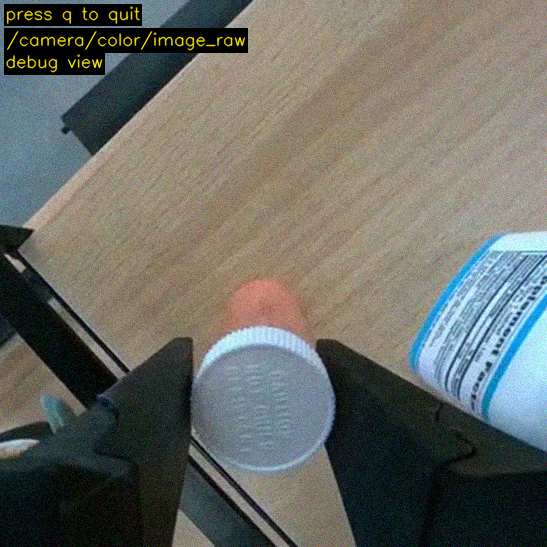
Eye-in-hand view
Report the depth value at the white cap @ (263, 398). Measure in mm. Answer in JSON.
{"result_mm": 88}

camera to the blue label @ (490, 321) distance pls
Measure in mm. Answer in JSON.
{"result_mm": 94}

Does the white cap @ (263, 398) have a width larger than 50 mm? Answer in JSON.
{"result": false}

